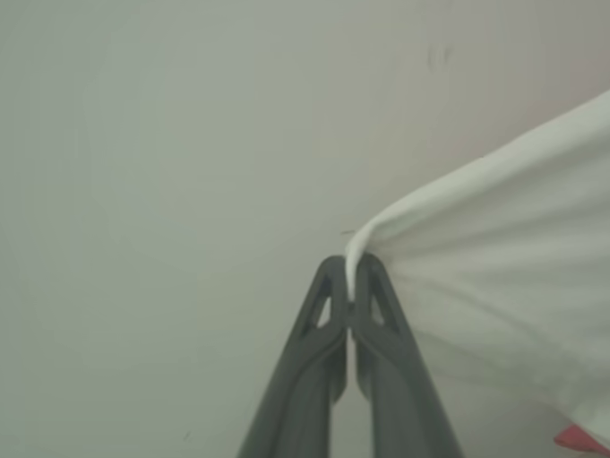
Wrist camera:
The estimated depth of point (223,151) from the camera is 34.3 cm.
Behind point (112,15), at a greater camera distance, sits point (196,311), by 10.1 cm.
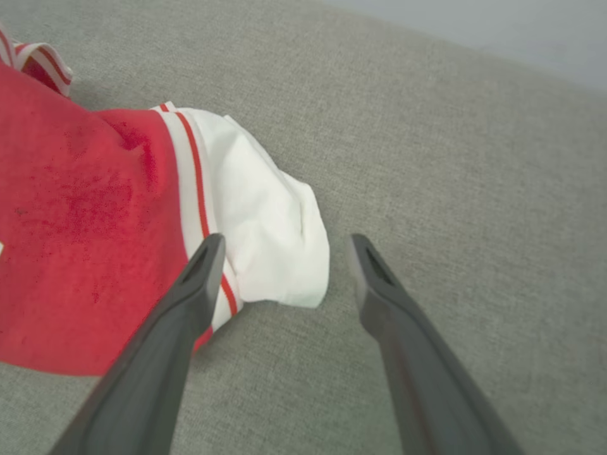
The estimated depth of the garment @ (38,189) from the camera is 11.4 cm.
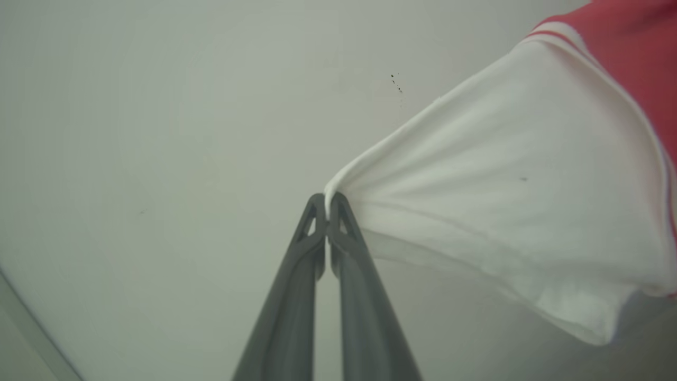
The estimated depth of the pale plain wall @ (159,133) from the camera is 44.3 cm.
